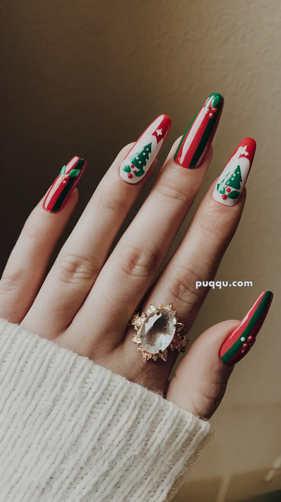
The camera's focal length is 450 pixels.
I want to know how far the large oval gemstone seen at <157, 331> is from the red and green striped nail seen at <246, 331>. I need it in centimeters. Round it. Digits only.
3
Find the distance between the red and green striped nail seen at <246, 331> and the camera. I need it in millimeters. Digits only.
168
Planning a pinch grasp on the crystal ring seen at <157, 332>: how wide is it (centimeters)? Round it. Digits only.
2
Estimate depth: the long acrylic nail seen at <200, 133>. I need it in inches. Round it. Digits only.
7
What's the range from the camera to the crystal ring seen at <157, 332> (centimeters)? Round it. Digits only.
17
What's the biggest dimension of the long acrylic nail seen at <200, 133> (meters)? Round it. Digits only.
0.03
